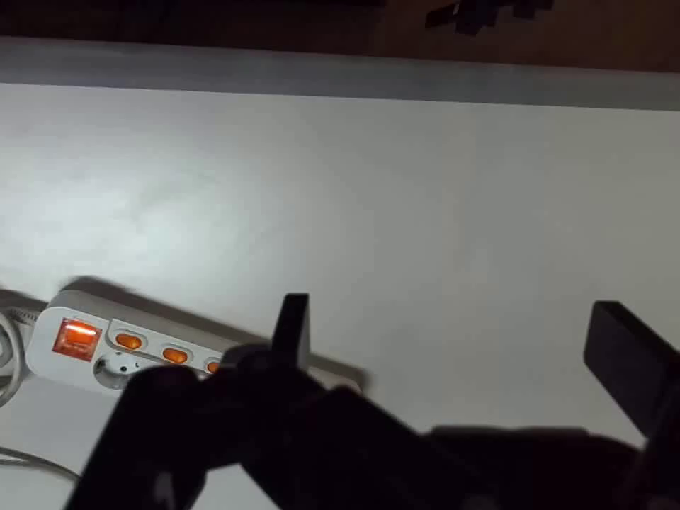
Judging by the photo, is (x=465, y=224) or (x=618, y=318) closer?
(x=618, y=318)

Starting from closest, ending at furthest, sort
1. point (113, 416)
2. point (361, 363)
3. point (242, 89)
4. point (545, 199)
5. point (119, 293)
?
point (113, 416) → point (242, 89) → point (119, 293) → point (545, 199) → point (361, 363)

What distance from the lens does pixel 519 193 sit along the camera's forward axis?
0.515 m

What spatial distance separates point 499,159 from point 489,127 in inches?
1.32

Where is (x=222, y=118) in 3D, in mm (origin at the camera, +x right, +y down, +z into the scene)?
(-100, -117, 449)

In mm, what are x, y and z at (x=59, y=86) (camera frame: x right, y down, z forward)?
(-224, -135, 423)

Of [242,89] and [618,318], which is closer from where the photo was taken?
[618,318]

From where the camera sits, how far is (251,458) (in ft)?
0.382

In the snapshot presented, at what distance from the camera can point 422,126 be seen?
47.8 cm

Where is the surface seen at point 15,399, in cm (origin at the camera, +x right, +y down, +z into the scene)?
(-31.4, 14.0, 51.1)

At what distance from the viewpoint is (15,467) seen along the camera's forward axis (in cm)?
53.5

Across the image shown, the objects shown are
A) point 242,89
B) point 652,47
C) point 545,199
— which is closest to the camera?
point 242,89

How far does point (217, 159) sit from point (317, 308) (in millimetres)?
175

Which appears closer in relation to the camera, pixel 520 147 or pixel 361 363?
pixel 520 147

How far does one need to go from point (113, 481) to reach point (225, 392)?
0.110 ft

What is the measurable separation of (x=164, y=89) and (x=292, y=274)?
0.652 feet

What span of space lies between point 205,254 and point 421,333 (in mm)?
238

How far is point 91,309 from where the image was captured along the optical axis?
1.512ft

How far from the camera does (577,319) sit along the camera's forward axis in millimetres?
580

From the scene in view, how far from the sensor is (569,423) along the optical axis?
63.7 centimetres

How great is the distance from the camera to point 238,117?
451mm

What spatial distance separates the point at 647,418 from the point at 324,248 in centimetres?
38.9

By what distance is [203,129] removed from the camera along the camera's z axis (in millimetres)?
450
